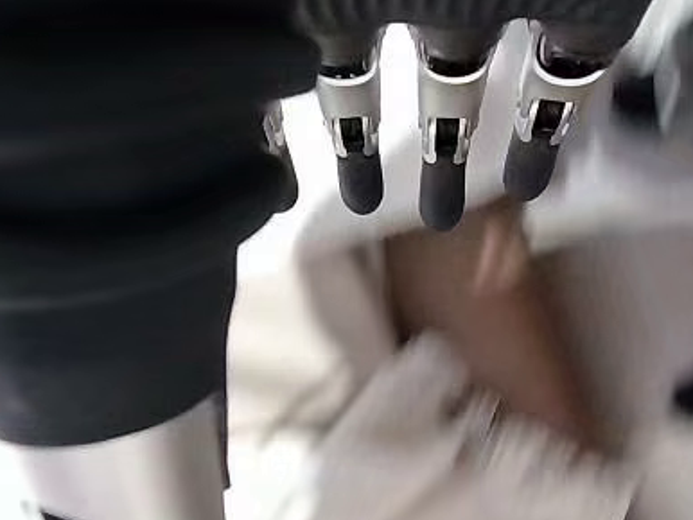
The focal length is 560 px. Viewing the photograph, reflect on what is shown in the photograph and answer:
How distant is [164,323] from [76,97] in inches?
0.90

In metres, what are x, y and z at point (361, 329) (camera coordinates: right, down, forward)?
(0.010, 0.045, 0.367)

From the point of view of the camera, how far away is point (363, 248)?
1.248 feet

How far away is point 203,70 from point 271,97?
1.0 centimetres

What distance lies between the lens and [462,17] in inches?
3.13

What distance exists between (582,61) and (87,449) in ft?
0.39

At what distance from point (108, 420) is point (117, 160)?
0.092 ft

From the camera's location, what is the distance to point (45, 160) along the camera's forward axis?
0.164ft

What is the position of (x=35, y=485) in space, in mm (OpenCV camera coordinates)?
(-36, 26, 63)

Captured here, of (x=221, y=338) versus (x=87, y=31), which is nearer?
(x=87, y=31)

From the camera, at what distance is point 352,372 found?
1.192 feet

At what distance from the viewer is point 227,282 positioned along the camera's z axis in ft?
0.22

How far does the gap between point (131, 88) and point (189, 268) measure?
17mm

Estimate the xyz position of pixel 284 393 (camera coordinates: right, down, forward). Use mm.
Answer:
(-39, 84, 351)

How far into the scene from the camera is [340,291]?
369 millimetres

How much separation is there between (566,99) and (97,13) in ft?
0.39

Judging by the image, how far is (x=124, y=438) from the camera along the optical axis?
0.06 metres

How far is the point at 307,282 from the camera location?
1.197 feet

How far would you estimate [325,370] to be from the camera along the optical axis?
0.36 meters
